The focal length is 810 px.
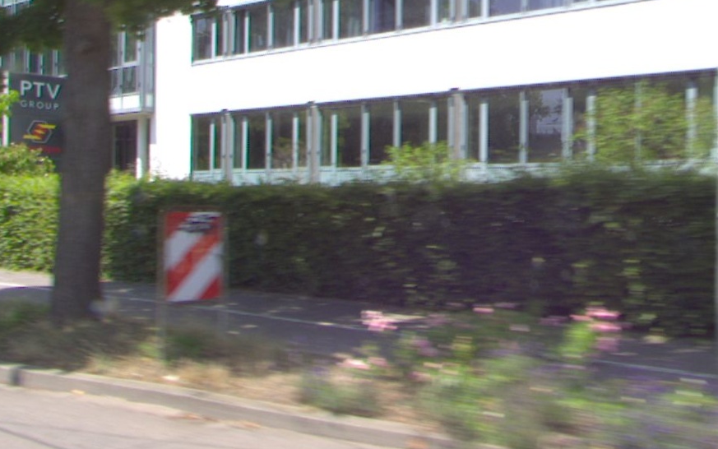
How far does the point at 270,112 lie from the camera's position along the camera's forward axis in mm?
24861

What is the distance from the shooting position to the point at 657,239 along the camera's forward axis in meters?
7.94

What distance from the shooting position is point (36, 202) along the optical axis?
17.2m

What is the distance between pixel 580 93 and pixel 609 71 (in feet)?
13.8

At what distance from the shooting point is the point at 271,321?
9.98m

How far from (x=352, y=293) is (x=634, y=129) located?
20.7 ft

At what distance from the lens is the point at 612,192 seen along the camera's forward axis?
27.6 ft

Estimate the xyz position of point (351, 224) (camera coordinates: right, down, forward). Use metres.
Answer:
(-0.06, -0.01, 11.06)

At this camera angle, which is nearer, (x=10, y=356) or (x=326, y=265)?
(x=10, y=356)

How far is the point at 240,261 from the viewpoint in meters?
13.0

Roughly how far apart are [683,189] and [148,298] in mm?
7750

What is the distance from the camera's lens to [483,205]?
31.4ft

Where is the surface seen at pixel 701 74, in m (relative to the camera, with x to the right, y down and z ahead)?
(6.93, -2.93, 15.39)

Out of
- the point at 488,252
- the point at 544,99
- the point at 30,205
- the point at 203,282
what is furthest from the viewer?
the point at 544,99

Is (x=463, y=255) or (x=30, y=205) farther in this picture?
(x=30, y=205)

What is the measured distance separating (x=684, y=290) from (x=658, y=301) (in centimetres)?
29

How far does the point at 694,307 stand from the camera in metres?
7.75

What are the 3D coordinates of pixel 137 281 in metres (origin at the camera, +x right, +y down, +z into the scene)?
(-3.67, 0.92, 14.78)

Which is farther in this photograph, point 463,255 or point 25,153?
point 25,153

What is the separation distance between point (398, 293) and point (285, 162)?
1106 centimetres

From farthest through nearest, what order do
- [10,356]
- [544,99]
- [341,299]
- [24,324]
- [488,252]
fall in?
[544,99] → [341,299] → [488,252] → [24,324] → [10,356]

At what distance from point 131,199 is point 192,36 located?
1378 cm

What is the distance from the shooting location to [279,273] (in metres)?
12.4
